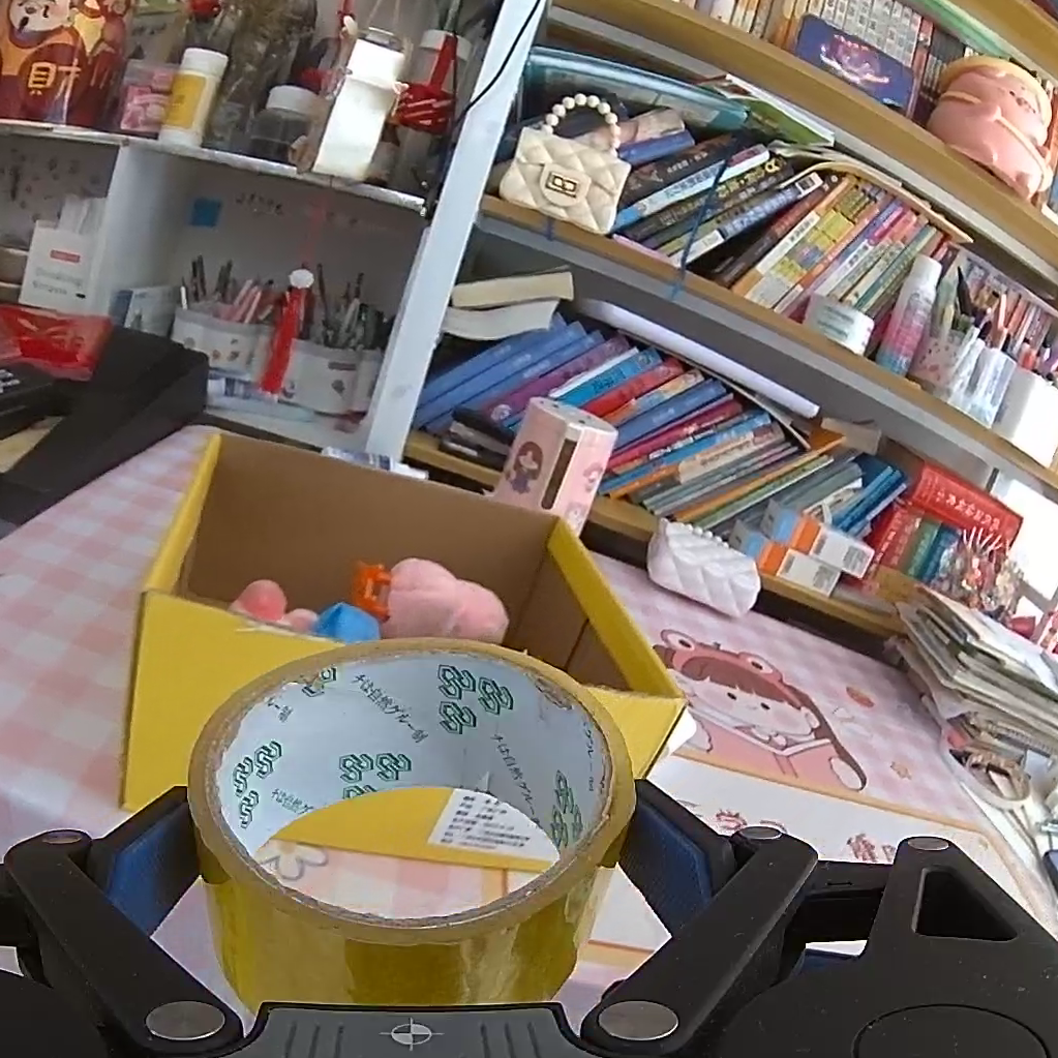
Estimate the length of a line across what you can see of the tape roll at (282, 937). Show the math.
Actual size ~ 6.7 cm
Edges: (195, 828), (628, 819)
Apparent size = sqrt((628 - 195)**2 + (828 - 819)**2) = 433 px
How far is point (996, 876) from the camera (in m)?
0.48
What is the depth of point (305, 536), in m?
0.49
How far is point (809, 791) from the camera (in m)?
0.52
